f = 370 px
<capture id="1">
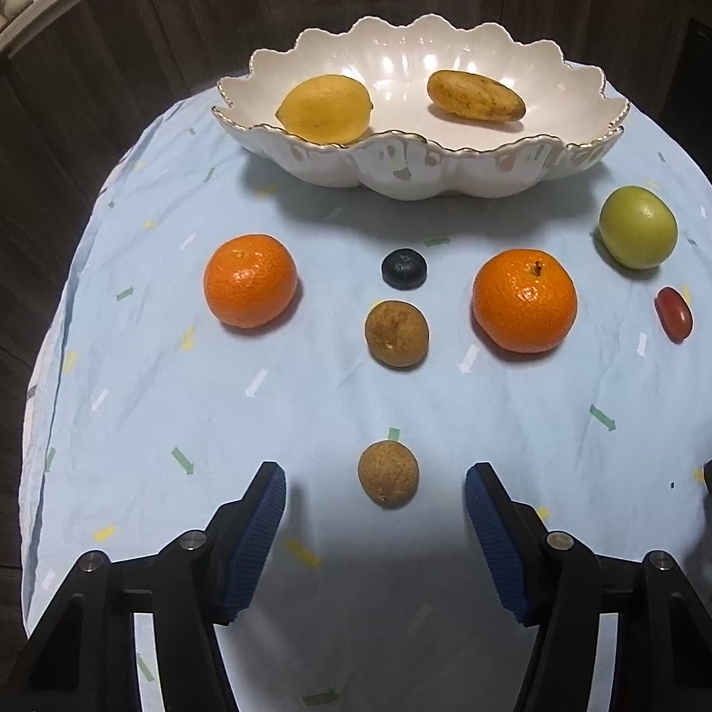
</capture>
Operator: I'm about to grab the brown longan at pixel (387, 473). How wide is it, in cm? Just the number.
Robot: 2
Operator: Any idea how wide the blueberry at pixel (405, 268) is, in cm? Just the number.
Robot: 2
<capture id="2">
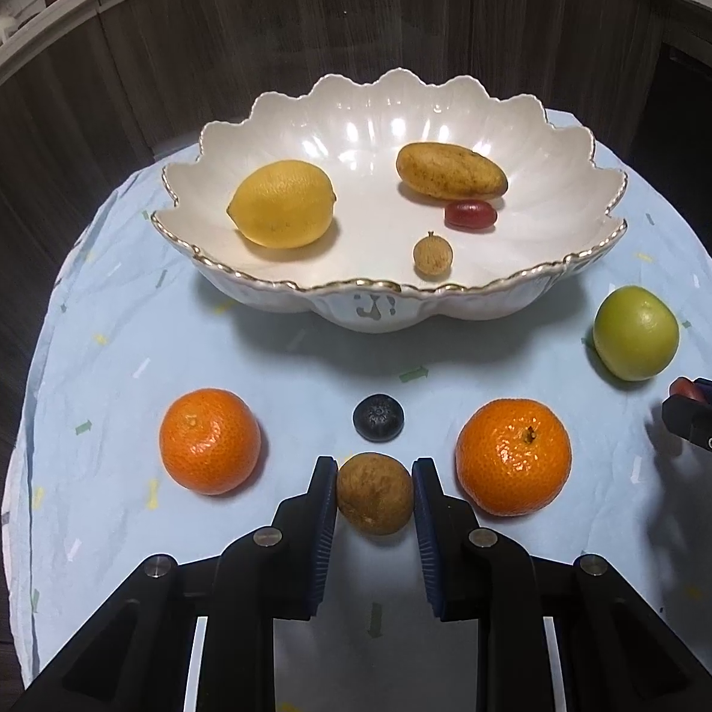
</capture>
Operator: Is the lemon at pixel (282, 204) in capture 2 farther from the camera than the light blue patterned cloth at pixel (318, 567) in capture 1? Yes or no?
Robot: Yes
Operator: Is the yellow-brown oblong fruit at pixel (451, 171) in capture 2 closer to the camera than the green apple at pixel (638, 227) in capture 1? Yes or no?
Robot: No
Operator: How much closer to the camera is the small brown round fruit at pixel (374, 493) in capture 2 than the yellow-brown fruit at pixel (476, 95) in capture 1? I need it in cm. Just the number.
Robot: 9
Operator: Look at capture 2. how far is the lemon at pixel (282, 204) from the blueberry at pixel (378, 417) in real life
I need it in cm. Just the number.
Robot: 12
